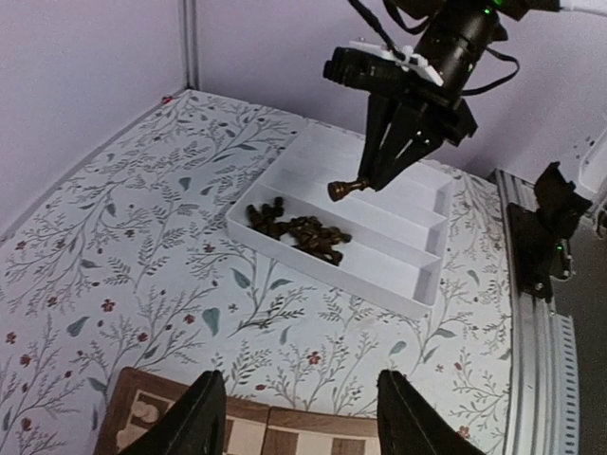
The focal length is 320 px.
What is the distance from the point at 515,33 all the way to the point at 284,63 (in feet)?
1.52

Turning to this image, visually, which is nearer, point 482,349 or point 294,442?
point 294,442

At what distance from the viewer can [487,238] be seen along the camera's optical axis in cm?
45.9

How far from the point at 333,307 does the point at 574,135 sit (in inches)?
24.27

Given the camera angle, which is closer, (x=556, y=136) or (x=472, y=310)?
(x=472, y=310)

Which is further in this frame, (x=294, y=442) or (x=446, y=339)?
(x=446, y=339)

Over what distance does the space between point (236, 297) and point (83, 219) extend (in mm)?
257

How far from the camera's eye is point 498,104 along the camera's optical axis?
0.52 m

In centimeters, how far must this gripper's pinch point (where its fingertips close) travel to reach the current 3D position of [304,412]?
19.4

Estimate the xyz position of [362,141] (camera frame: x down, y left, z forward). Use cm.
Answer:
(-13.7, -10.5, 52.8)

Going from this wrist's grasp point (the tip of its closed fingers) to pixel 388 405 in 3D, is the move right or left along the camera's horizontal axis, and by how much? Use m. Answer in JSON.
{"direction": "right", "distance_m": 0.026}

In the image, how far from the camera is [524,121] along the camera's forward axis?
0.52 m

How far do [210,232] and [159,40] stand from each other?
0.47 metres

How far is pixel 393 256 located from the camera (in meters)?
0.41

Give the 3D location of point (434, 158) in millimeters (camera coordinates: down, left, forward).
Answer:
(-138, -290, 649)

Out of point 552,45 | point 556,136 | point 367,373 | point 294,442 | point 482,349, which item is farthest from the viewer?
point 556,136

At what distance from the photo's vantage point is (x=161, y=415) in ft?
0.76

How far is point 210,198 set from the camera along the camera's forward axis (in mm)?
447

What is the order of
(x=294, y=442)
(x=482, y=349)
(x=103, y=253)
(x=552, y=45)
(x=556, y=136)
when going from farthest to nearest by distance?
1. (x=556, y=136)
2. (x=552, y=45)
3. (x=103, y=253)
4. (x=482, y=349)
5. (x=294, y=442)

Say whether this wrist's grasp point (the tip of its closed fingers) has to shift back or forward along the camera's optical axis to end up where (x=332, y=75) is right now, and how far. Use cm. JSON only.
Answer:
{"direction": "forward", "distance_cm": 10.4}

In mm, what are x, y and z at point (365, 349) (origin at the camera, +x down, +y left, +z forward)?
(135, -69, 323)

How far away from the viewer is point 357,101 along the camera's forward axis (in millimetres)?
629

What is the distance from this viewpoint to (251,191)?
42.2 cm

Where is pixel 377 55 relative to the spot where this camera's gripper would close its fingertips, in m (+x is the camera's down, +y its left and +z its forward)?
(-0.159, -0.049, 0.090)

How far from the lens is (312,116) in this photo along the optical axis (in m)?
0.69

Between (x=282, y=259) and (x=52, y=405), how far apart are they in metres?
0.31

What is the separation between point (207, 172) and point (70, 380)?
1.142ft
